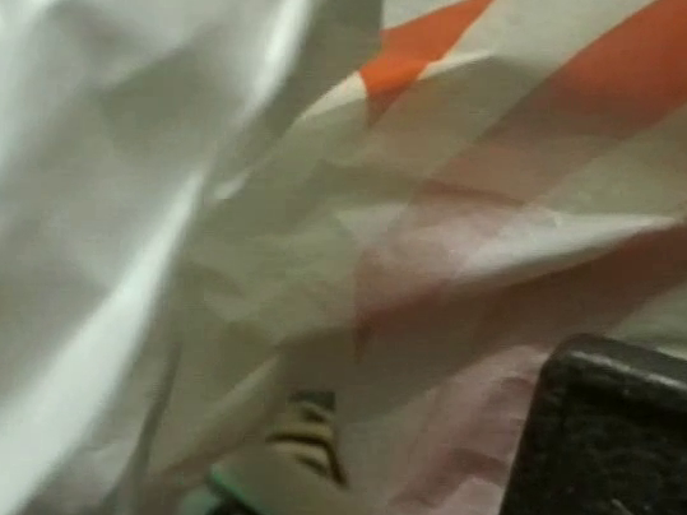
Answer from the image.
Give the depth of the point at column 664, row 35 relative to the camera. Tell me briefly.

About 183 mm from the camera.

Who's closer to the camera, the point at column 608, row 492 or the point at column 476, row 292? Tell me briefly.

The point at column 608, row 492 is closest.

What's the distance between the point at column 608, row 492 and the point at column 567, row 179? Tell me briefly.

Around 68 mm.

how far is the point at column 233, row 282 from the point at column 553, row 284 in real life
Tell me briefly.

Looks like 73 mm.

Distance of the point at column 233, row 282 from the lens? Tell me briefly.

216 mm.

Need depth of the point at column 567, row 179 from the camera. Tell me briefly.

Estimated at 191 mm.

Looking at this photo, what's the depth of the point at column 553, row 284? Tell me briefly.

The camera is 191 mm from the point at column 553, row 284.

